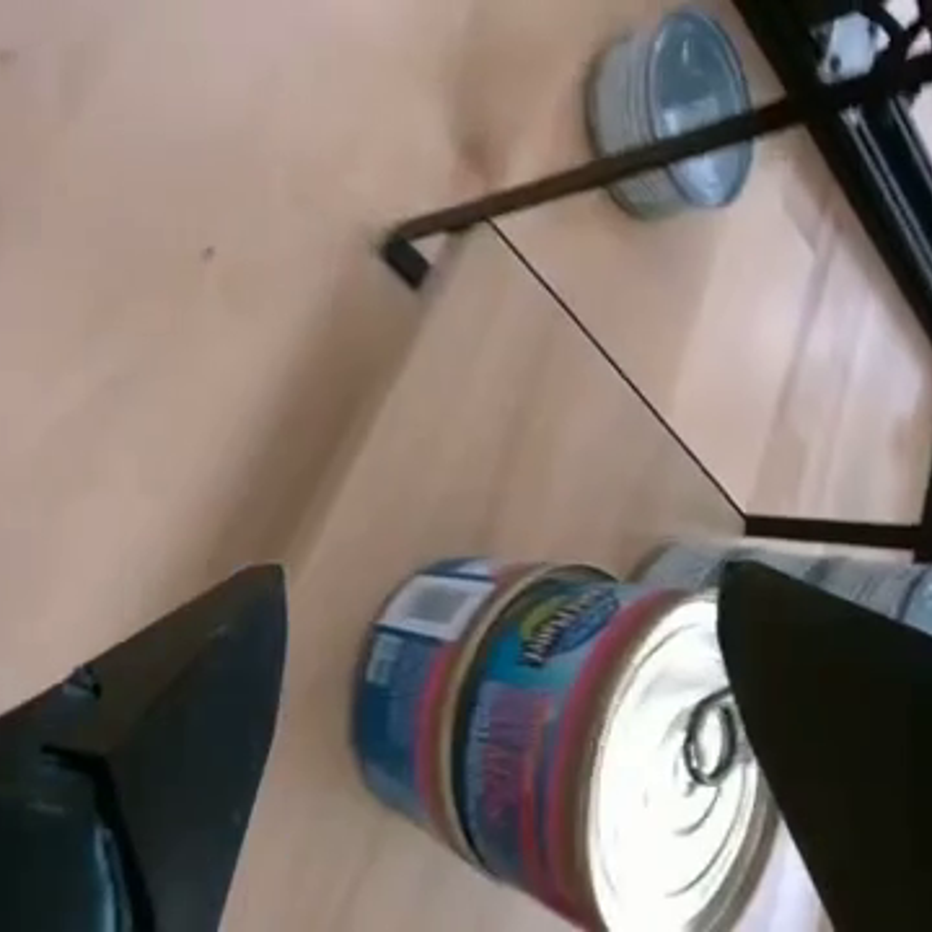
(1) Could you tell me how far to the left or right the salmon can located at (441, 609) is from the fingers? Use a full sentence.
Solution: The lateral shift required before the jaws line up with the salmon can located at (441, 609) is 0.4 cm to the left.
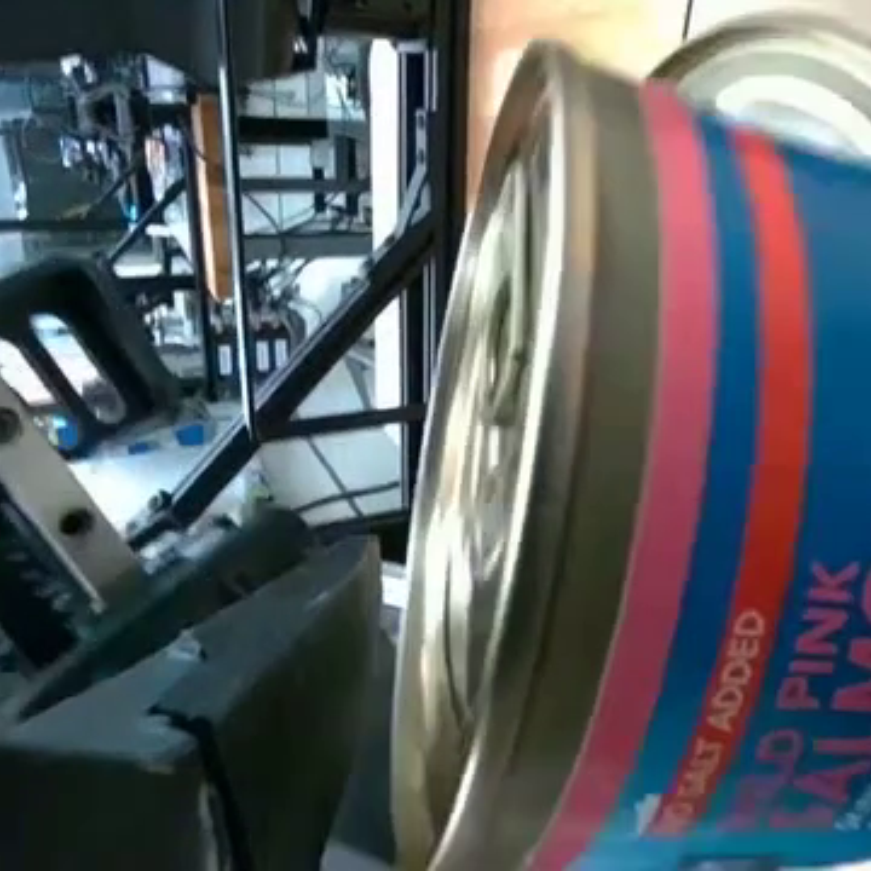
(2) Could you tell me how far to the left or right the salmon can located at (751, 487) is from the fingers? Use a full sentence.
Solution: The lateral shift required before the jaws line up with the salmon can located at (751, 487) is 0.6 cm to the right.
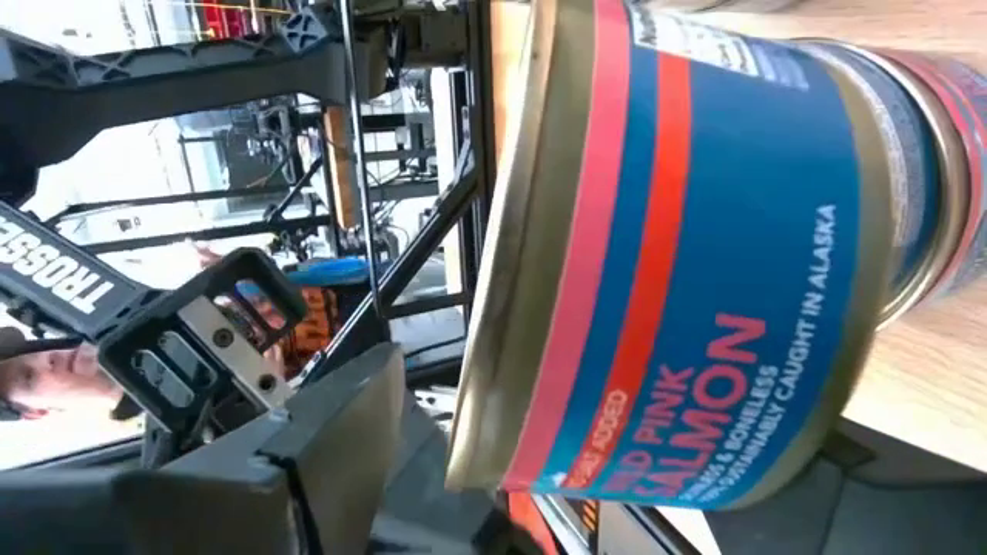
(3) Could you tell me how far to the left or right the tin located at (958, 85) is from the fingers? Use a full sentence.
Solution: The lateral shift required before the jaws line up with the tin located at (958, 85) is 9.9 cm to the right.
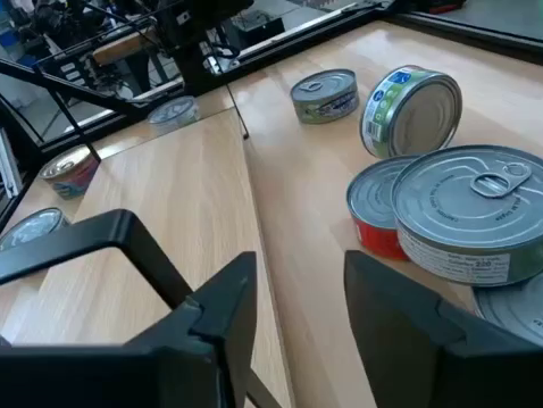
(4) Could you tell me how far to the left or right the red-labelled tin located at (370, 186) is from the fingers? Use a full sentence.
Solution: The lateral shift required before the jaws line up with the red-labelled tin located at (370, 186) is 7.4 cm to the right.
